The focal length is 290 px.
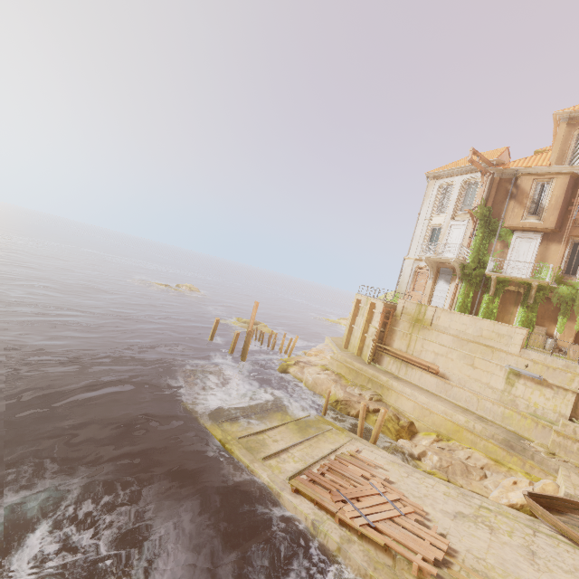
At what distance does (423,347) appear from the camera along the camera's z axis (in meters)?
20.6

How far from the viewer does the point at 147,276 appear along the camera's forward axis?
69.3 m

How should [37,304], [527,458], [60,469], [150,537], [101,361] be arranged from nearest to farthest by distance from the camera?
[150,537] < [60,469] < [527,458] < [101,361] < [37,304]

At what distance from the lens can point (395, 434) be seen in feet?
57.6

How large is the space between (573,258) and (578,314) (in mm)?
4111

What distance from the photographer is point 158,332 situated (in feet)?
97.1

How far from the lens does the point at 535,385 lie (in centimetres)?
1574

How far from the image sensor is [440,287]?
83.2ft

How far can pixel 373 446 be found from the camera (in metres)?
15.7

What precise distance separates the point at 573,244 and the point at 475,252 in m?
5.71

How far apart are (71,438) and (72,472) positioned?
7.08ft

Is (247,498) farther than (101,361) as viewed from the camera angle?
No

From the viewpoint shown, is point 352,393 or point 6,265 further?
point 6,265

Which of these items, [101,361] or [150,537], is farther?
[101,361]

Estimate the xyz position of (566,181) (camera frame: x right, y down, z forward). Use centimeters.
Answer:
(1919, -748, 2003)

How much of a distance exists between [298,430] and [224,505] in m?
5.87

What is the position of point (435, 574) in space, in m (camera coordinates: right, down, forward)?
(4.00, 7.79, 7.93)

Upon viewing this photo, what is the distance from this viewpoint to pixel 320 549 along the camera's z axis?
9.47 m

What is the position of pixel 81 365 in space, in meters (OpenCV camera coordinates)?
(-13.46, 4.96, 18.77)

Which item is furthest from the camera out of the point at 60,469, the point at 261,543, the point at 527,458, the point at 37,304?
the point at 37,304

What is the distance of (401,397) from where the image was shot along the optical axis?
19.1m

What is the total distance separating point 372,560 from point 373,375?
12973 millimetres

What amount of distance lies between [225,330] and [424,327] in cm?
2433
